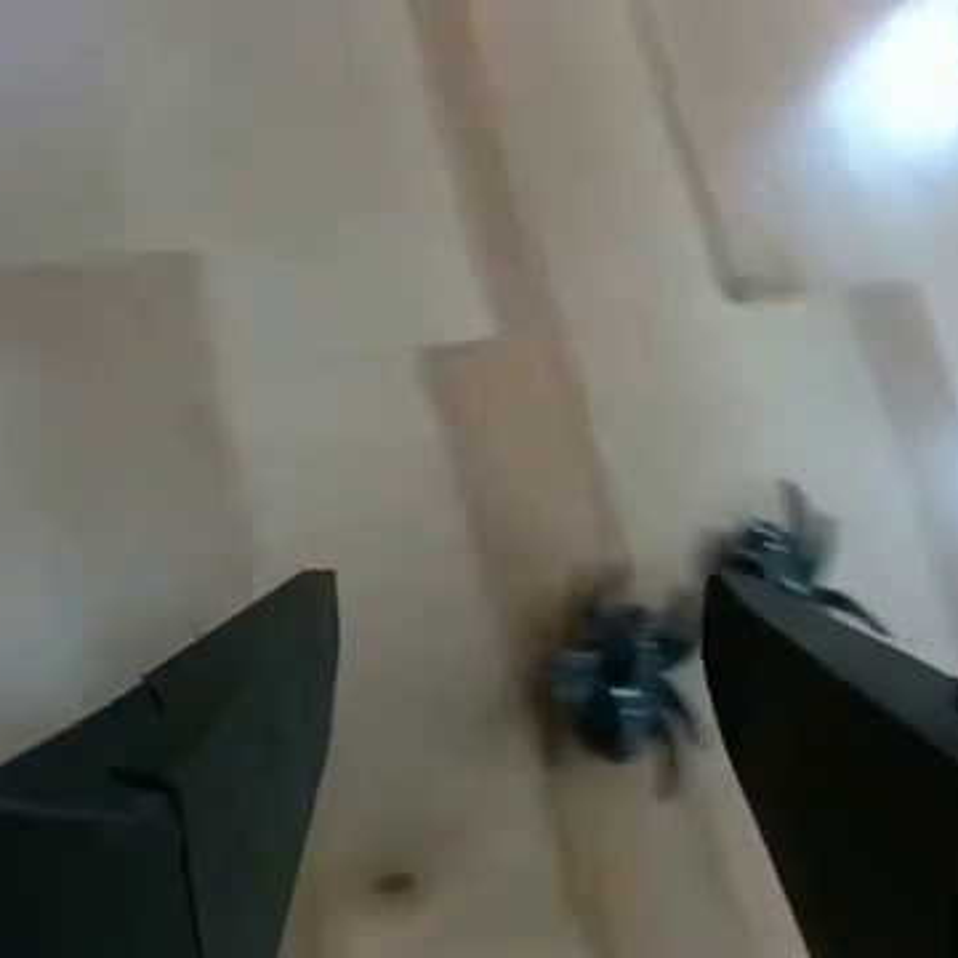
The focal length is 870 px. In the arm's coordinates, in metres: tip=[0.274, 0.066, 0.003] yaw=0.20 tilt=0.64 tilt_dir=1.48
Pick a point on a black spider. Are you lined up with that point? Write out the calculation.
Black spider: at (616, 703)
Going straight down, the gripper lands at: (504, 638)
Gap right in the picture ≈ 0.016 m
Gap up in the picture ≈ -0.009 m
Picture right, in the arm's axes = (cos(yaw), sin(yaw)) = (cos(0.20), sin(0.20)) = (0.980, 0.199)
Picture up, in the arm's axes = (-sin(yaw), cos(yaw)) = (-0.199, 0.980)
Move = gap right · picture right + gap up · picture up = 0.016 · (0.980, 0.199) + (-0.009) · (-0.199, 0.980) = (0.017, -0.006) m
Goal = tip + move = (0.274, 0.066) + (0.017, -0.006) = (0.291, 0.060) m
Distance to move = √(0.017² + (-0.006)²) = 0.018 m
Lined up (within 0.02 m)? 0.018 < 0.02, so yes
